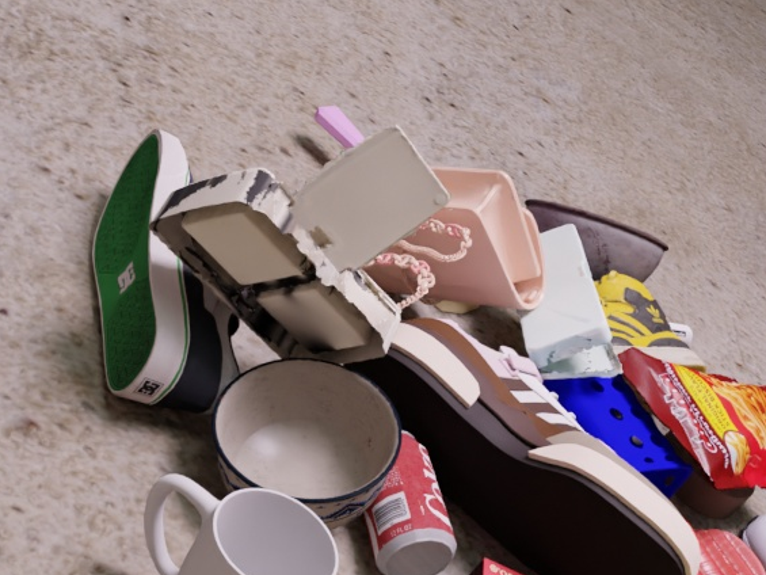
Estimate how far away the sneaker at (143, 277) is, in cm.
84.1
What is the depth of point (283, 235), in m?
0.715
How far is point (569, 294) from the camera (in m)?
0.980
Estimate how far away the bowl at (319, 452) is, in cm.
78.6
